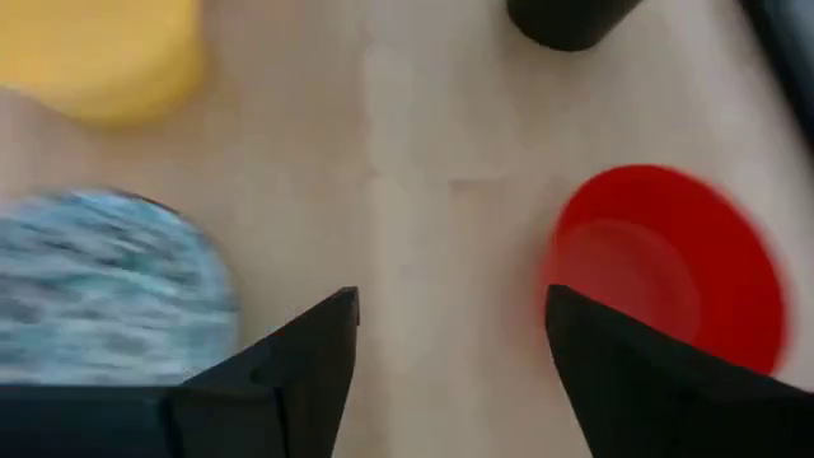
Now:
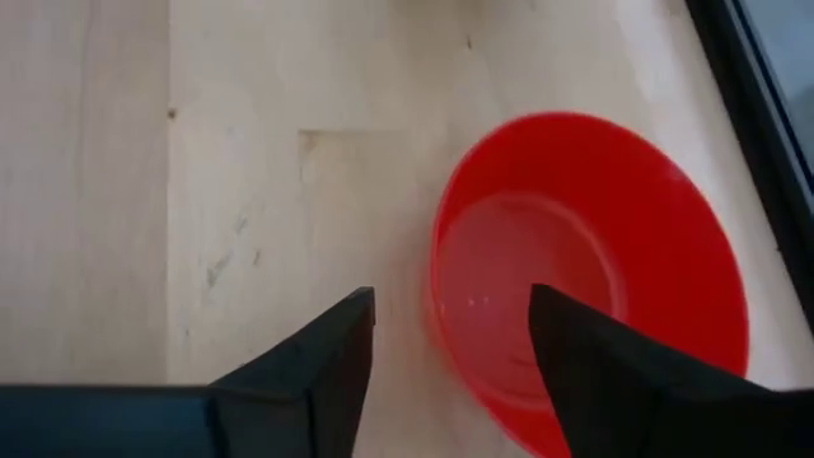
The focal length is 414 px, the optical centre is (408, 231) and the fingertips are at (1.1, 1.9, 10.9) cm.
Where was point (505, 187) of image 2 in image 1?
[602, 216]
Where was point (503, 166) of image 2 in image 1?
[599, 202]
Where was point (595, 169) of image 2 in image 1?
[669, 204]
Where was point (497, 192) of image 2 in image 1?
[596, 220]
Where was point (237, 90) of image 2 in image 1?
[408, 156]
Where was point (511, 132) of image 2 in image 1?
[604, 180]
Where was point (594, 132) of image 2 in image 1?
[666, 179]
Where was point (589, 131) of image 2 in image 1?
[662, 179]
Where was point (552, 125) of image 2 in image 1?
[635, 175]
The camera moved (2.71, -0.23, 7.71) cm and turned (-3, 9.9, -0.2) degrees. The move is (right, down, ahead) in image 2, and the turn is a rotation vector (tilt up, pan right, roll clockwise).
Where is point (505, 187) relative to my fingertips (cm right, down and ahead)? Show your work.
In image 1: (602, 216)
Lens distortion: small, but the shift is too small to rely on once the turn is undone
Estimated depth ≈ 17.4 cm
Right of the camera = (x - centre x) * depth / focal length = (505 - 408) * 17.4 / 414 = 4.1 cm
Down from the camera = (y - centre y) * depth / focal length = (187 - 231) * 17.4 / 414 = -1.8 cm
From the fingertips = (right, down, depth) - fingertips = (4.1, -1.8, 17.4) - (1.1, 1.9, 10.9) = (3.0, -3.7, 6.5) cm
Between the fingers? no
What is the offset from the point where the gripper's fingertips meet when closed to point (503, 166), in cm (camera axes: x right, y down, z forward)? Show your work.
In image 1: (599, 202)
Lens distortion: small
Corrected for the turn = (599, 202) rotated by (3, -9.9, 0.2) degrees = (519, 183)
Parallax in y = 183 - 166 = 17 px
Pixels from centre = 183 - 231 = -48 px
Depth = (focal length * move down - pixels from centre * move ahead) / parallax = (414 * (-0.23) - (-48) * 7.71) / 17 = (-95.22 - (-370.08)) / 17 = 274.86 / 17 = 16.2 cm
Right of the camera = (x - centre x) * depth / focal length = (503 - 408) * 16.2 / 414 = 3.7 cm
Down from the camera = (y - centre y) * depth / focal length = (166 - 231) * 16.2 / 414 = -2.5 cm
From the fingertips = (right, down, depth) - fingertips = (3.7, -2.5, 16.2) - (1.1, 1.9, 10.9) = (2.6, -4.4, 5.3) cm
Between the fingers? no
